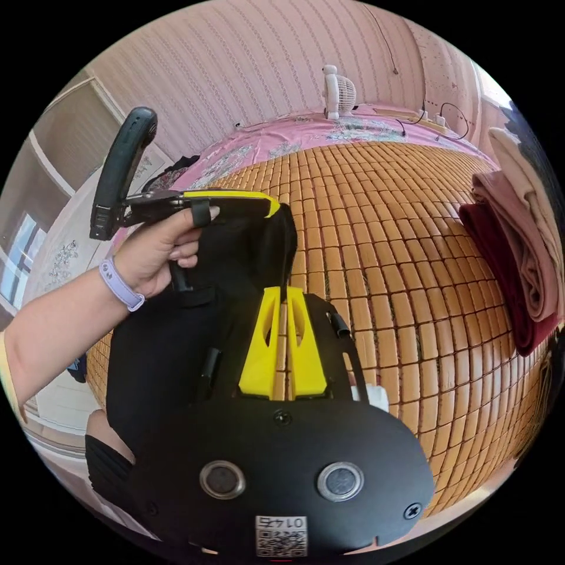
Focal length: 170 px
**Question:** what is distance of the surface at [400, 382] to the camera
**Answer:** around 11.2 centimeters

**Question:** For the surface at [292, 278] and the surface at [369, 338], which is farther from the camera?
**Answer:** the surface at [292, 278]

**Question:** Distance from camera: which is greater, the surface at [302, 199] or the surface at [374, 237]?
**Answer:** the surface at [302, 199]

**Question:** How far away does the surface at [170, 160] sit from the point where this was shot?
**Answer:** around 105.4 centimeters

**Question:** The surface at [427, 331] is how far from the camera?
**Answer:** around 11.9 centimeters

